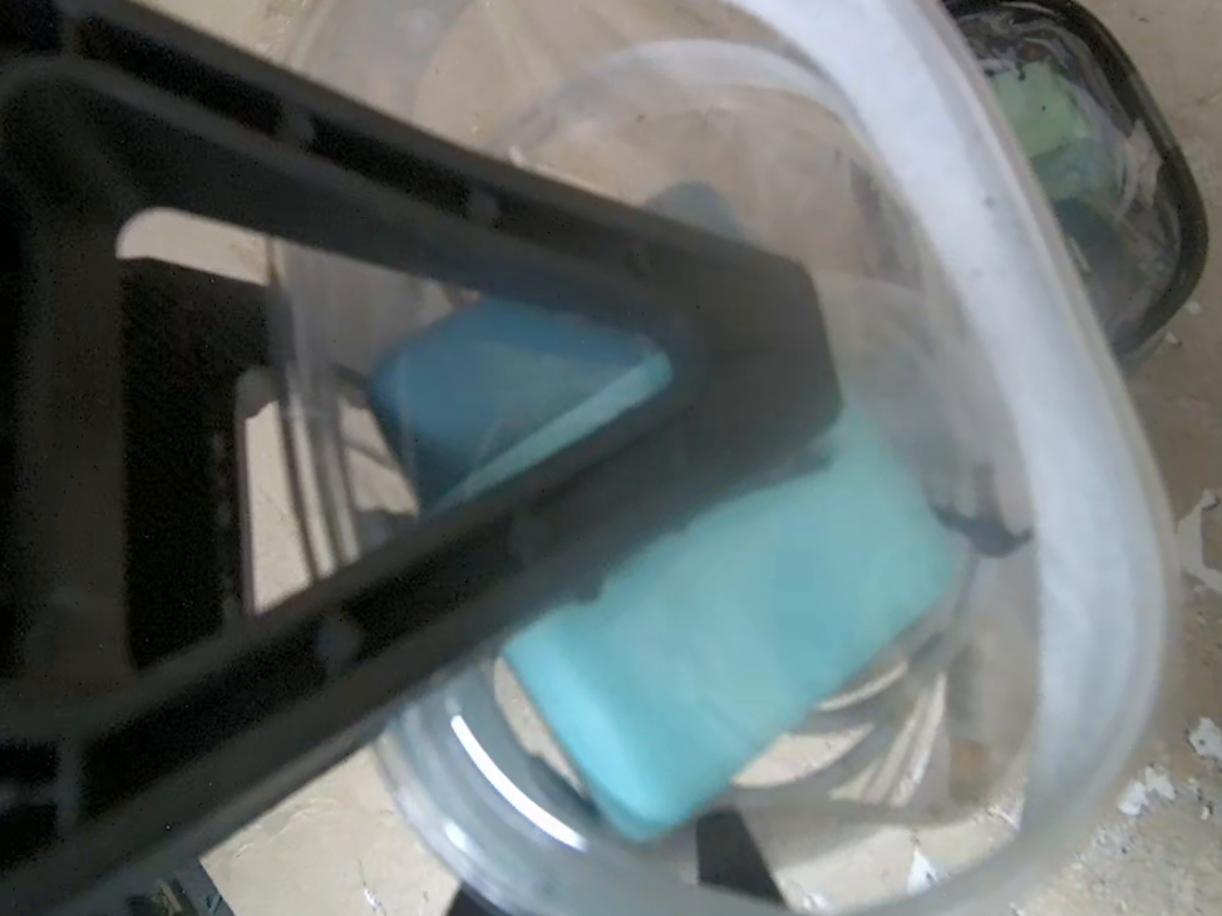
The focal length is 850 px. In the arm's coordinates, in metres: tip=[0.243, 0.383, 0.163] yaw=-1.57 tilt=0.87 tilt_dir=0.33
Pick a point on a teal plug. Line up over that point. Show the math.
Teal plug: pixel (728, 645)
Spot straight below the gripper: (814, 774)
Offset right in the image ≈ 0.020 m (measured parallel to the ground, though from here the point appears left of the landing spot)
Offset up in the image ≈ 0.020 m
Image right, in the arm's axes = (cos(yaw), sin(yaw)) = (cos(-1.57), sin(-1.57)) = (0.001, -1.000)
Image up, in the arm's axes = (-sin(yaw), cos(yaw)) = (1.000, 0.001)
Move = offset right * image right + offset up * image up = 0.020 * (0.001, -1.000) + 0.020 * (1.000, 0.001) = (0.020, -0.020) m
Target = tip + move = (0.243, 0.383) + (0.020, -0.020) = (0.263, 0.363) m
Length of the move = sqrt(0.020^2 + (-0.020)^2) = 0.028 m
Lined up before moving (within 0.02 m)? 0.028 >= 0.02, so no
